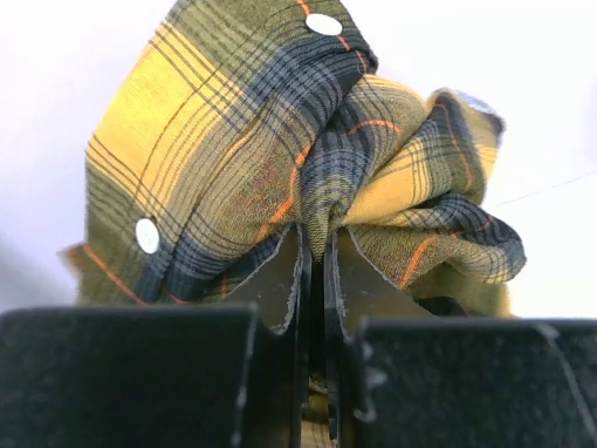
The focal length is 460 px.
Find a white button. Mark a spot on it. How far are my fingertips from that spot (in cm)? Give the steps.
Where the fingertips would meet: pixel (319, 225), depth ≈ 14.9 cm
White button: pixel (322, 25), depth ≈ 13.7 cm
Forward = object depth − fingertip depth = 13.7 − 14.9 = -1.2 cm
Right of the fingertips ≈ 0.1 cm
Down from the fingertips ≈ -6.1 cm
Total distance = √(forward² + right² + down²) = √((-1.2)² + 0.1² + (-6.1)²) = 6.2 cm
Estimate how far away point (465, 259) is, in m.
0.151
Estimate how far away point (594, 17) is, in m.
0.518
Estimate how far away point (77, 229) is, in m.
0.515
